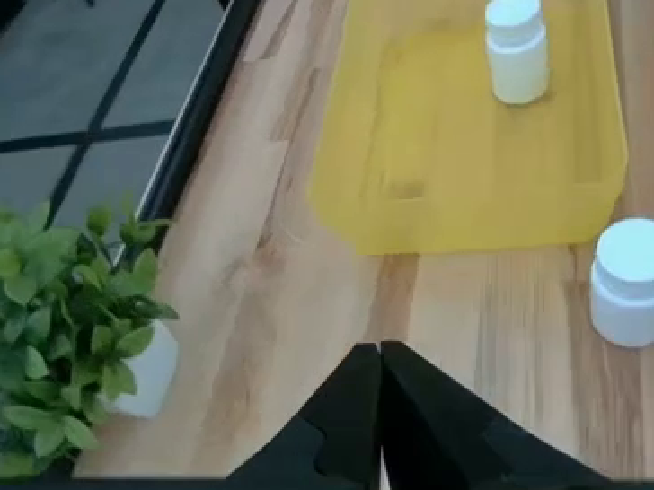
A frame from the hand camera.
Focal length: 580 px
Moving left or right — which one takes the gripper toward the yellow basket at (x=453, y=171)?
Right
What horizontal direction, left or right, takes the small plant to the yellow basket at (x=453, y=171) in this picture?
Right
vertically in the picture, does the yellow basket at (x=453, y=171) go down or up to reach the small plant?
Down
